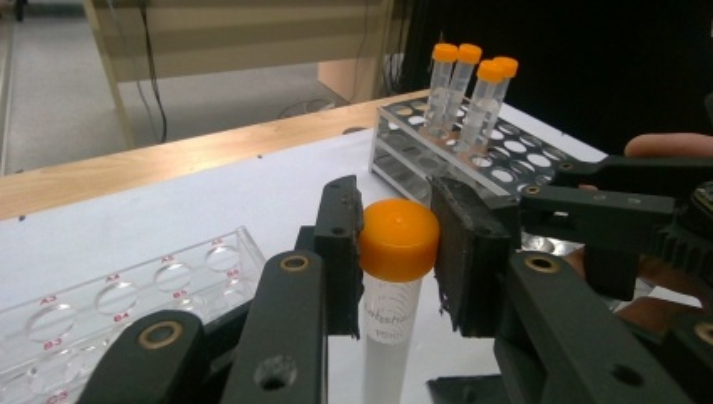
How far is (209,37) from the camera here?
135.0cm

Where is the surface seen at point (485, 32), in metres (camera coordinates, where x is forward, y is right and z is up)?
(1.282, 0.456, 0.596)

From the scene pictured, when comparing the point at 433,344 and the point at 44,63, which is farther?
the point at 44,63

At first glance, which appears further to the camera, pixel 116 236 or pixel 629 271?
pixel 116 236

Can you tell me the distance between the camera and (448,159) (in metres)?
0.29

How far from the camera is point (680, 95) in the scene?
84.9cm

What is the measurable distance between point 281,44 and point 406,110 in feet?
4.41

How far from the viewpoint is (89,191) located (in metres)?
0.35

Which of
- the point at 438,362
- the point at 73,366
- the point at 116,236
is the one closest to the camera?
the point at 73,366

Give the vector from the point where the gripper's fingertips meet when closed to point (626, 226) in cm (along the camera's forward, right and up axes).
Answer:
(1.2, 8.2, -0.6)

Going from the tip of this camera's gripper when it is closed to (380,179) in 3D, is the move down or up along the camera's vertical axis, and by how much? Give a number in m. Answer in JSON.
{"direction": "up", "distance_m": 0.025}

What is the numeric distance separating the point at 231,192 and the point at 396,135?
0.16 metres

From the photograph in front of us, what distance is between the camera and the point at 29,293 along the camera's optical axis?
23.4 centimetres

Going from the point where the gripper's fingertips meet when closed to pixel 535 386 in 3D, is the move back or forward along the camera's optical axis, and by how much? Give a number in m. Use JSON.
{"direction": "back", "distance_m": 0.049}

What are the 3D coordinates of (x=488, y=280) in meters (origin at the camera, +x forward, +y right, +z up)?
(0.070, 0.026, -0.015)

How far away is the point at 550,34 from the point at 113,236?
1227mm

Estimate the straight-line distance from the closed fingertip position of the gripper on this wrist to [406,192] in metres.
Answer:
0.23

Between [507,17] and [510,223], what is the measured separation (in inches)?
50.59

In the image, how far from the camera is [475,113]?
319mm

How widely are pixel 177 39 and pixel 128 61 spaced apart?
0.593 feet

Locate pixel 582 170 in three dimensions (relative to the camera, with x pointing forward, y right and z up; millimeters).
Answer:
(154, 96, 13)

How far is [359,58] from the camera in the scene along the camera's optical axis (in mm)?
1732

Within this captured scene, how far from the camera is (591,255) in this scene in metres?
0.16

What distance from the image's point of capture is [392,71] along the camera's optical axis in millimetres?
1861

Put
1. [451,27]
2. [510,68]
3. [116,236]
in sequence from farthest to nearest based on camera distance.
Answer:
1. [451,27]
2. [510,68]
3. [116,236]

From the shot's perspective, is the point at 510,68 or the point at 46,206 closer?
the point at 510,68

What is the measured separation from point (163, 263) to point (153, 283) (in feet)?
0.04
